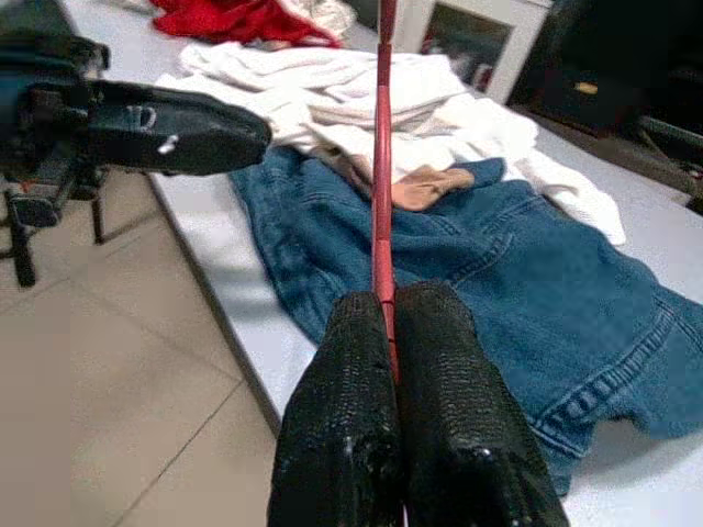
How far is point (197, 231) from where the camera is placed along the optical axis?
30.5 cm

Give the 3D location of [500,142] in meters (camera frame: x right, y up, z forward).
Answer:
(0.174, 0.142, 0.526)

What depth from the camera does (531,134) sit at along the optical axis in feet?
2.39

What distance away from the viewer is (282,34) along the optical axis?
675mm

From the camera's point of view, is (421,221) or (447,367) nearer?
(447,367)

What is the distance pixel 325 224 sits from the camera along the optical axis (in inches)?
11.54

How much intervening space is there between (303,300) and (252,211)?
0.09 metres

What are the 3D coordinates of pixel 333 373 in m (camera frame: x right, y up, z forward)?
(-0.003, -0.017, 0.066)

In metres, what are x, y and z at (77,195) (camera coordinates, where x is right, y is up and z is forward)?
(-0.116, 0.028, 0.183)

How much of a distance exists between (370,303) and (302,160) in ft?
1.00

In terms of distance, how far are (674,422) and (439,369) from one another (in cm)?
23.1

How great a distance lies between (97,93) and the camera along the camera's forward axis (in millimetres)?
174

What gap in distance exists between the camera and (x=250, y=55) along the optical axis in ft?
1.78

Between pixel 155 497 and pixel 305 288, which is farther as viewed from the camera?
pixel 155 497

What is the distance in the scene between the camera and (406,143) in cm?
44.1

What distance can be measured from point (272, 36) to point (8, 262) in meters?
1.01

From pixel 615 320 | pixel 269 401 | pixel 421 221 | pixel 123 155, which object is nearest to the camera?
pixel 123 155

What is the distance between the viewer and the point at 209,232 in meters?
0.31

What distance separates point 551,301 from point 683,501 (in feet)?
0.39

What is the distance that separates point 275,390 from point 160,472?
0.81 meters

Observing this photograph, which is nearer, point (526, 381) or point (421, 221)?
point (526, 381)

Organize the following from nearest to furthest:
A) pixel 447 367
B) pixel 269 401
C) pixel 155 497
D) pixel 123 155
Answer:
pixel 447 367
pixel 123 155
pixel 269 401
pixel 155 497

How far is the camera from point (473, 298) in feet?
0.89
